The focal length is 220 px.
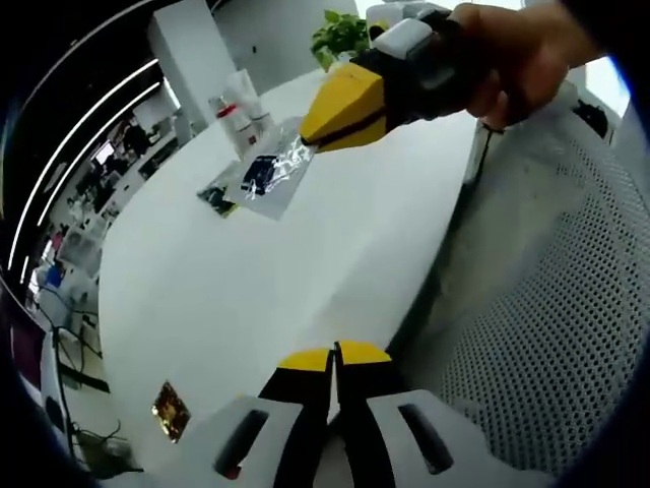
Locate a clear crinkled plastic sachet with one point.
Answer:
(266, 173)

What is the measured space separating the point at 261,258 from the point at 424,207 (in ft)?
0.63

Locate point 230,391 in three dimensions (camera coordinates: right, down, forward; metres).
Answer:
(-0.093, 0.139, 0.152)

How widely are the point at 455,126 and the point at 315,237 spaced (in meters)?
0.35

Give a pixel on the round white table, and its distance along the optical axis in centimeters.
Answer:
(244, 275), 23.1 centimeters

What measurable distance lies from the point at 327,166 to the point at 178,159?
0.79 meters

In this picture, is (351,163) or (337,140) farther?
(351,163)

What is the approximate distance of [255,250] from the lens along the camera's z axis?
248 mm

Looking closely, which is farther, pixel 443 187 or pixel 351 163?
pixel 351 163

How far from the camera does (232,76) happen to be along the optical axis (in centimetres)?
27.6

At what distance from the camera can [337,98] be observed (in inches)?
3.42

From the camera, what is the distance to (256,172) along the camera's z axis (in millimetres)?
113

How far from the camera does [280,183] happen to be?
10.6cm

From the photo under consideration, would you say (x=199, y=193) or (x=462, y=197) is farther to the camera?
(x=199, y=193)

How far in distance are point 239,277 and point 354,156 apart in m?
0.24

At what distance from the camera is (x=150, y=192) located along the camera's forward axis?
58.3cm

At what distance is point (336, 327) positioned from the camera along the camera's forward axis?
6.75 inches

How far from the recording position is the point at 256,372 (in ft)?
0.53

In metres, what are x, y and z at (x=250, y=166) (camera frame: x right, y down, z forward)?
(-0.047, -0.046, 0.116)
